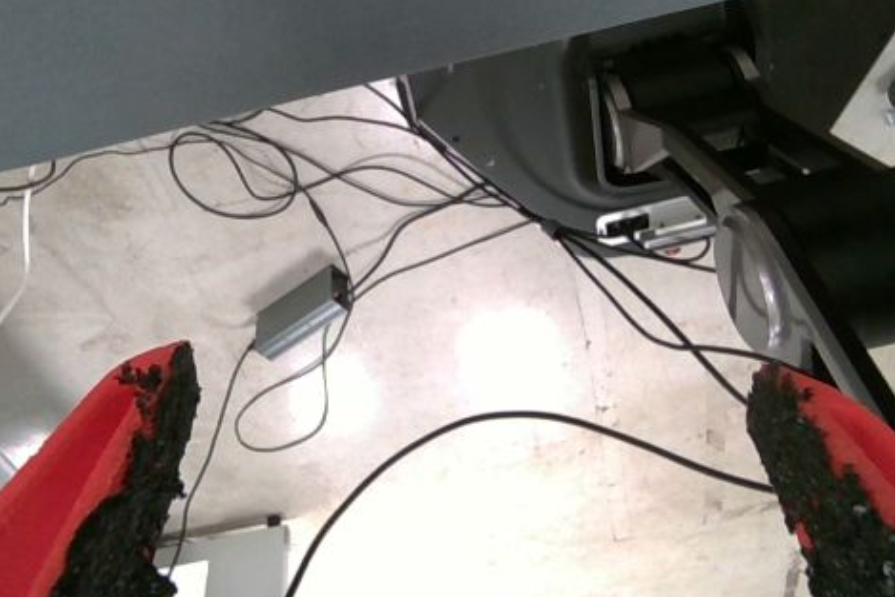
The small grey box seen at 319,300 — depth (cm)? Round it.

152

